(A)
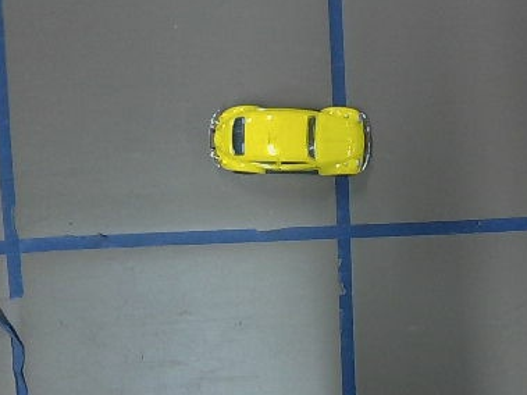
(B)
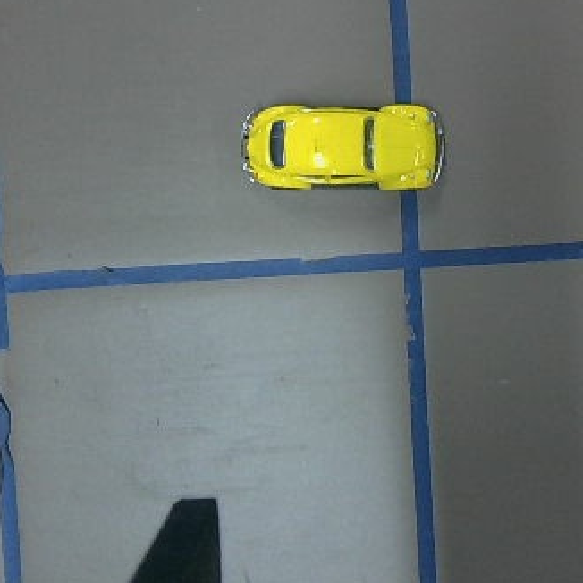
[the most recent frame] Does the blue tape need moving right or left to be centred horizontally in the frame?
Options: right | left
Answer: left
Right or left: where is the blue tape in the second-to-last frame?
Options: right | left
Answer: left
